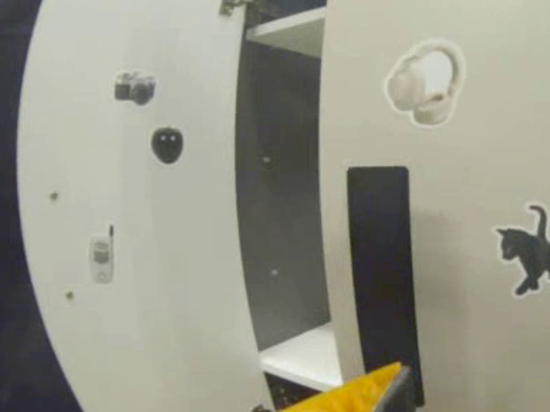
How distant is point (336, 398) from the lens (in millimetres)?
132

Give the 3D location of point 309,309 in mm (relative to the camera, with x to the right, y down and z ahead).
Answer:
(40, 159, 626)

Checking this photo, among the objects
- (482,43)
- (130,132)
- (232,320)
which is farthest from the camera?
(232,320)

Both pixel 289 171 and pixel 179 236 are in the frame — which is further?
pixel 289 171

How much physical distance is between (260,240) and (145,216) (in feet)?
0.541

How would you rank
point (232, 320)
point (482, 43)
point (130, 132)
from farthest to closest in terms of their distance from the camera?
point (232, 320)
point (130, 132)
point (482, 43)

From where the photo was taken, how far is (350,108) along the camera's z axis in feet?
0.898

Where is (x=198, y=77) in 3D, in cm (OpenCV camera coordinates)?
(-9.5, -15.0, 48.3)

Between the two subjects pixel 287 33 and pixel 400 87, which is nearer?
pixel 400 87

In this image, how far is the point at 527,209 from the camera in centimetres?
23.8

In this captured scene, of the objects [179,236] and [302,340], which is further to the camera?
[302,340]

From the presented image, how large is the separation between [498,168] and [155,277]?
0.355 meters

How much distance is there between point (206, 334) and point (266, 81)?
13.31 inches

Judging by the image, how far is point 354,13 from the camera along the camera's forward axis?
26.9 centimetres

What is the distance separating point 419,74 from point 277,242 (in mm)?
367

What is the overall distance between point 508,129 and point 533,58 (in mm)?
54

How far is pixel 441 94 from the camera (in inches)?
9.94

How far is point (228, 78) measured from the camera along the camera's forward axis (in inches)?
20.20

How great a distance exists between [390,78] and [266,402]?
48.1cm

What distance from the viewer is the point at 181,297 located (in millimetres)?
482

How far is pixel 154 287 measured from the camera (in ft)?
1.506

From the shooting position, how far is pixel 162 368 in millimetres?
459

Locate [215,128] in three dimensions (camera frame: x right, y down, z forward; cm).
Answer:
(-7.2, -9.3, 50.8)
